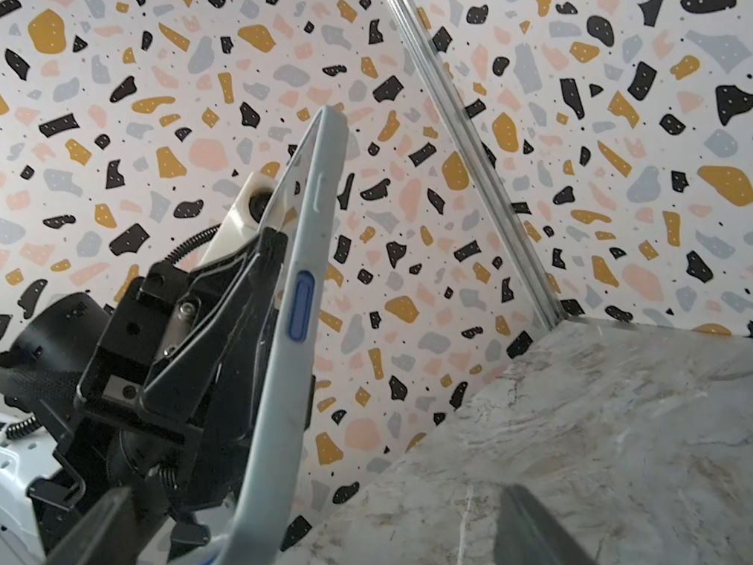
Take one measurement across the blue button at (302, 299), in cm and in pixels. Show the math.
True size ≈ 1.8 cm
Edge pixels: (296, 341), (307, 270)
Size in pixels = √((307 − 296)² + (341 − 270)²) = 72 px
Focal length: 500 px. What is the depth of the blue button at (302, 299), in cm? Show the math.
Distance = focal length × true size / size in pixels = 500 × 1.8 / 72 = 12.5 cm
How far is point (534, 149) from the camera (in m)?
0.808
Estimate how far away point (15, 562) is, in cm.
40.7
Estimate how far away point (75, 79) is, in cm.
77.2
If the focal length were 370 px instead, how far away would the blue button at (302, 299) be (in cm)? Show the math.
Distance = focal length × true size / size in pixels = 370 × 1.8 / 72 = 9.2 cm
